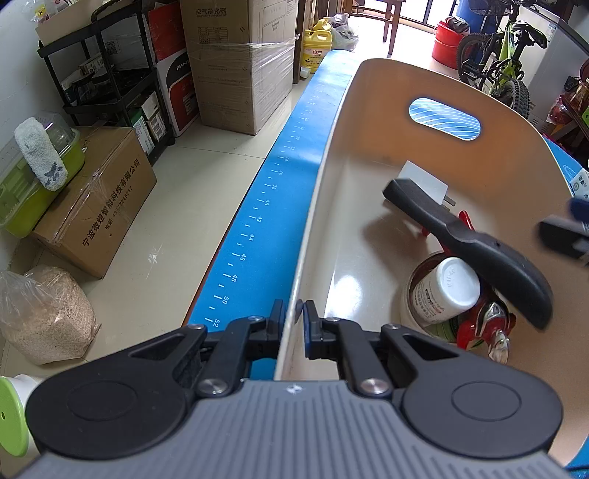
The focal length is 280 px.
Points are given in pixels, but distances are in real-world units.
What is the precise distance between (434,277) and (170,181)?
87.0cm

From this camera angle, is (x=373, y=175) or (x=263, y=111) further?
(x=263, y=111)

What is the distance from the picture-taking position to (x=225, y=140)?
93.9 cm

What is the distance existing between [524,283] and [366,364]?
138 mm

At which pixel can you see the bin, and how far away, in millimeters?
[368,236], 240 millimeters

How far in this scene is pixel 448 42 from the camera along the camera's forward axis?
1.34 m

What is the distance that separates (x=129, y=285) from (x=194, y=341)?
730 millimetres

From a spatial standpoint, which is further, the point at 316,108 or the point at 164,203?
the point at 164,203

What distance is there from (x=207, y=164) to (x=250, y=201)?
27.91 inches

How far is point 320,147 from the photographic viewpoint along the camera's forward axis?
0.30 m

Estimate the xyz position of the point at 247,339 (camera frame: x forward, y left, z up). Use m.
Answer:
(0.084, 0.016, -0.032)

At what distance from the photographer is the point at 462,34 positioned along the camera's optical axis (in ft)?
4.01

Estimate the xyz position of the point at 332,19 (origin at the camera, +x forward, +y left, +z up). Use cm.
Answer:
(126.0, -22.1, 134.0)

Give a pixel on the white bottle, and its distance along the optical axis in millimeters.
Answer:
(444,289), 153 millimeters

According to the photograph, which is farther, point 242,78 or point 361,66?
point 242,78

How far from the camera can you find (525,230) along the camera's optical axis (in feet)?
0.65

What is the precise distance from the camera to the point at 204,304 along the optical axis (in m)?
0.20

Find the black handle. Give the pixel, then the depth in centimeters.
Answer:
(475, 245), 15.2 centimeters

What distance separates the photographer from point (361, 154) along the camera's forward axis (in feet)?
0.91

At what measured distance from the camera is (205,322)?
197 mm
